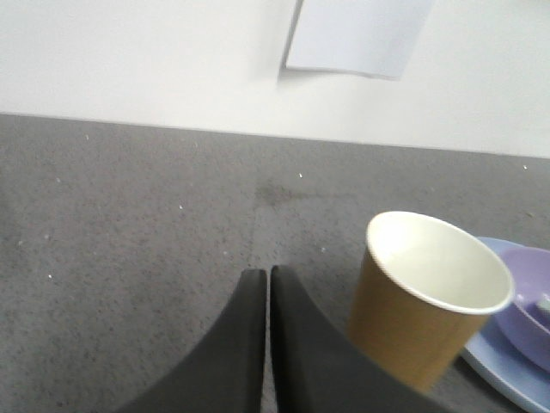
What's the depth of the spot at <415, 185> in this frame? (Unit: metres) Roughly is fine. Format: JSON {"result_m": 0.62}
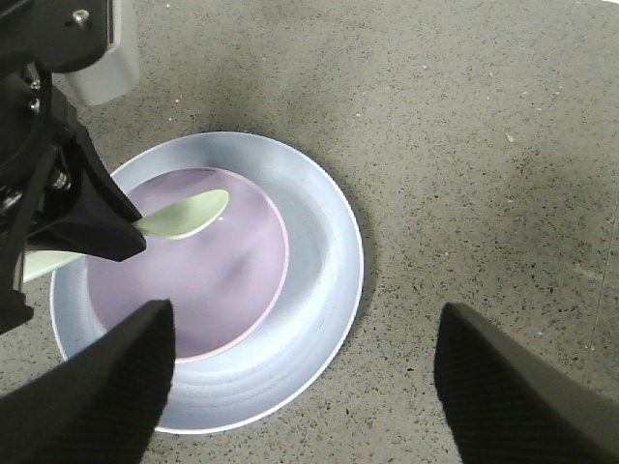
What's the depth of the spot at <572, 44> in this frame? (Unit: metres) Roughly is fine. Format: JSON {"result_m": 0.45}
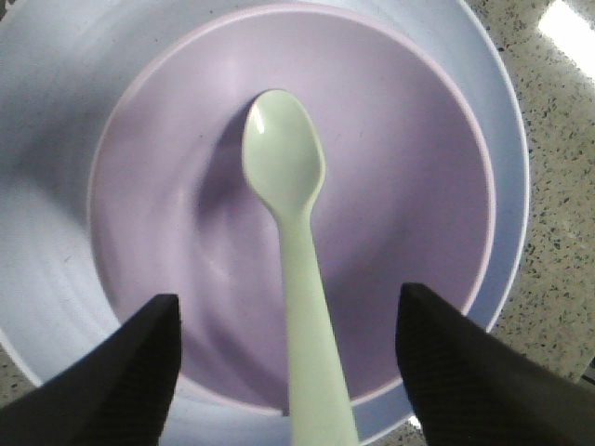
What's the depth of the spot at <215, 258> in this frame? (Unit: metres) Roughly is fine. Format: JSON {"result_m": 0.20}
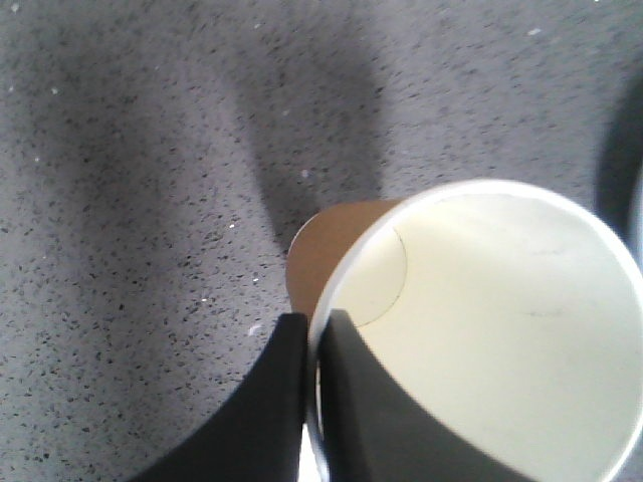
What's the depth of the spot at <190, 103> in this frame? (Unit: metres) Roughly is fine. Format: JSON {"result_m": 0.26}
